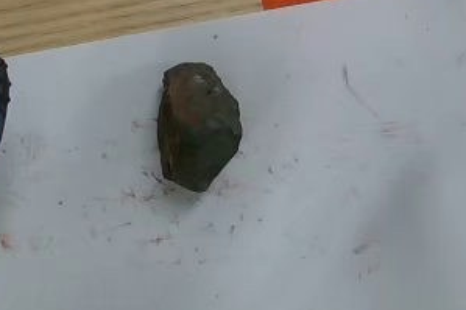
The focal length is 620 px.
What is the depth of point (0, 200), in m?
0.148
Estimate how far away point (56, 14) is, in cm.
15.4
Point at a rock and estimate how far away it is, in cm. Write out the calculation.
Position in the image: (200, 126)
Edges: (198, 63), (198, 192)
Size in the image = 192 - 63 = 129 px
Actual size: about 3.0 cm
Depth = focal length * actual size / size in the image = 620 * 3.0 / 129 = 14.4 cm
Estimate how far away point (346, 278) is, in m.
0.153
